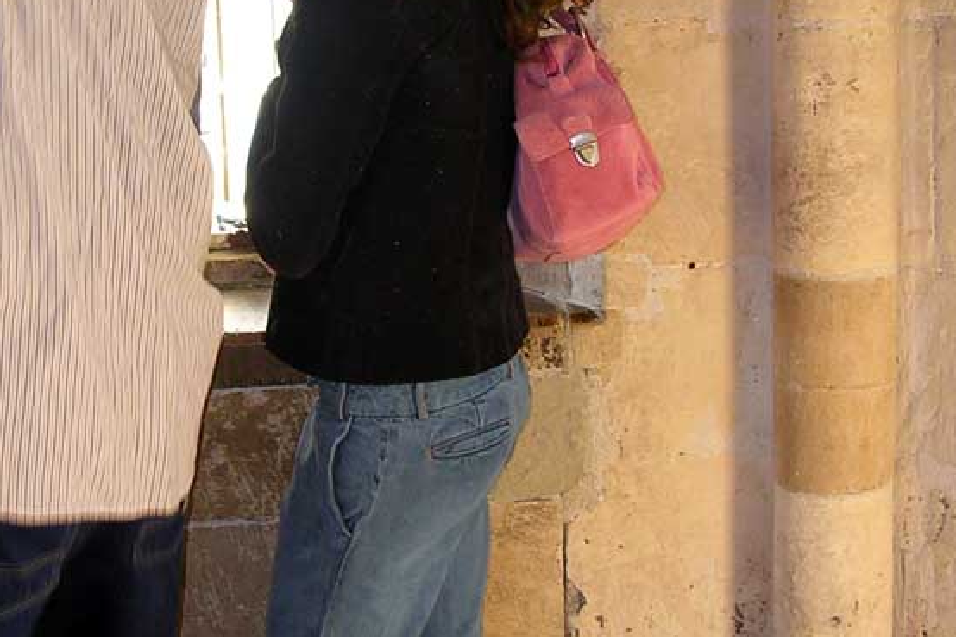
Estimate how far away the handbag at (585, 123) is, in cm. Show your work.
Edge pixels: (571, 14), (561, 263)
Real size ≈ 29.2 cm
Apparent size = √((571 − 561)² + (263 − 14)²) = 249 px
Focal length ≈ 1940 px
Distance = focal length × real size / apparent size = 1940 × 29.2 / 249 = 227.5 cm
